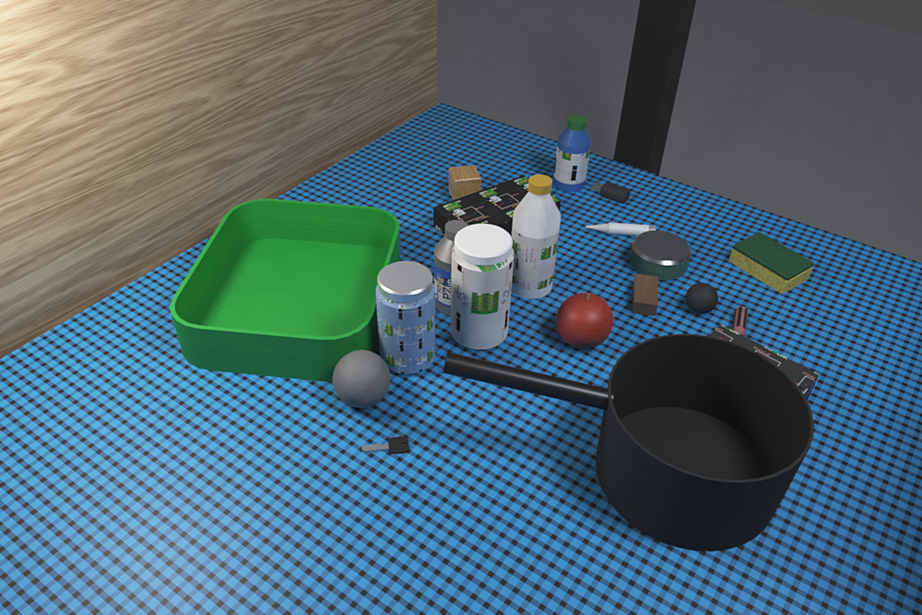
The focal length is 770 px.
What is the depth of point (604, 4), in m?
4.788
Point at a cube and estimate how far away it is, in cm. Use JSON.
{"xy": [463, 181], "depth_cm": 122.3}
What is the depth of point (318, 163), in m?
1.330
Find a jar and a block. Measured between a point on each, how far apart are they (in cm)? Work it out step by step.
Jar: at (481, 286), depth ≈ 90.9 cm
Block: at (645, 294), depth ≈ 104.5 cm
Offset across the image ≈ 22.7 cm
Depth offset = 104.5 − 90.9 = 13.6 cm
Distance = √(offset across the image² + depth offset²) = √(22.7² + 13.6²) = 26.5 cm
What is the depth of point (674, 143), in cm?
340.2
